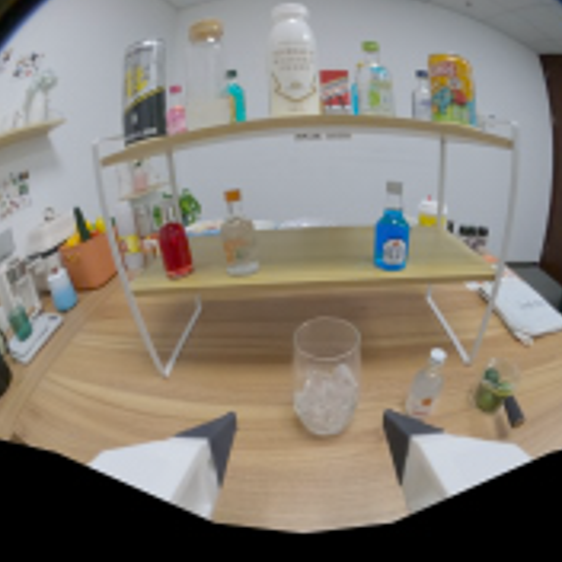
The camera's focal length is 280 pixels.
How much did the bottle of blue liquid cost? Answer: Can't tell from the photo.
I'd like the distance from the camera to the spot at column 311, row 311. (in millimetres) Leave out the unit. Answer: 529
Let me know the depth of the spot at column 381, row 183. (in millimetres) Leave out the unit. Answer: 1939
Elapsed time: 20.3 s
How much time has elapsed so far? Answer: The elapsed time is 20.3 seconds.
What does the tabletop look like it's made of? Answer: It looks like wood, or a wood-grain laminate.
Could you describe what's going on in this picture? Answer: A gripper with two dark-tipped jaws is facing a wood-grain table set up a bit like a small drinks bar. A clear glass holding what looks like ice stands in front of a two-level shelf of bottles and cans, including bottles of red and blue liquid. More items sit around the sides, against a white wall.
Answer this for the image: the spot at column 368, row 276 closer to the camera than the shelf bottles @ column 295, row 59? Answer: Nope
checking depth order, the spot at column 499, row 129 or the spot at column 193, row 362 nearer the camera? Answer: spot at column 193, row 362
